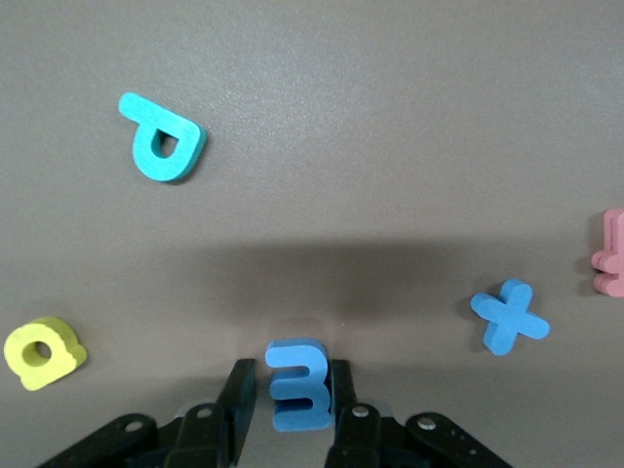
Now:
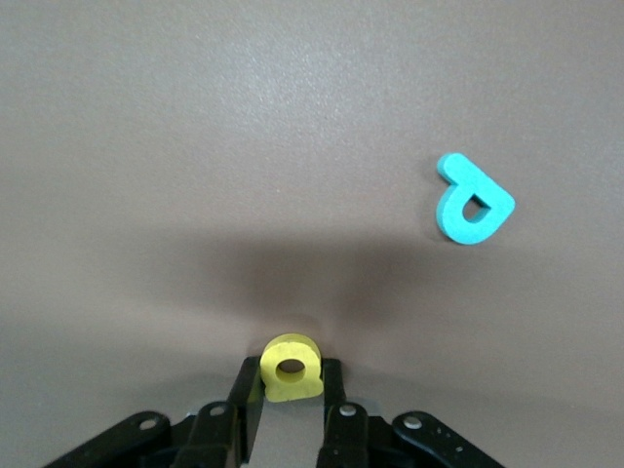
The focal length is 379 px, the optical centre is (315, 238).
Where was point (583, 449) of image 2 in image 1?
[366, 366]
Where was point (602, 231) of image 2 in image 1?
[310, 139]
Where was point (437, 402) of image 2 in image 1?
[205, 348]
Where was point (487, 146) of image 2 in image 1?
[170, 82]
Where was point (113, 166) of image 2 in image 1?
out of view
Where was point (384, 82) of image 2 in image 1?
[53, 42]
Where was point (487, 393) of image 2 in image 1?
[252, 329]
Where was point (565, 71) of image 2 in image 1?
out of view
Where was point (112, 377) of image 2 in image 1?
out of view
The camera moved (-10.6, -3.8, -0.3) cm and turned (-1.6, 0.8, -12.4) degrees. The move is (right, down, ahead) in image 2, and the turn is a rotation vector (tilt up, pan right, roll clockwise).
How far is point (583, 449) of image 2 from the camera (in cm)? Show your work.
In image 1: (366, 366)
Lens distortion: small
Corrected for the turn = (366, 366) rotated by (1.6, -0.8, 12.4) degrees = (333, 362)
Parallax in x = 333 − 583 = -250 px
Pixels from centre = 333 − 315 = 18 px
Depth = (focal length × move right − pixels from centre × move ahead) / parallax = (379 × (-10.6) − 18 × (-0.3)) / (-250) = (-4017.4 − (-5.4)) / (-250) = -4012 / (-250) = 16.0 cm
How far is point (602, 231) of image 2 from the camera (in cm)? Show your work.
In image 1: (310, 139)
Lens distortion: small
Corrected for the turn = (310, 139) rotated by (1.6, -0.8, 12.4) degrees = (327, 128)
Parallax in x = 327 − 602 = -275 px
Pixels from centre = 327 − 315 = 12 px
Depth = (focal length × move right − pixels from centre × move ahead) / parallax = (379 × (-10.6) − 12 × (-0.3)) / (-275) = (-4017.4 − (-3.6)) / (-275) = -4013.8 / (-275) = 14.6 cm
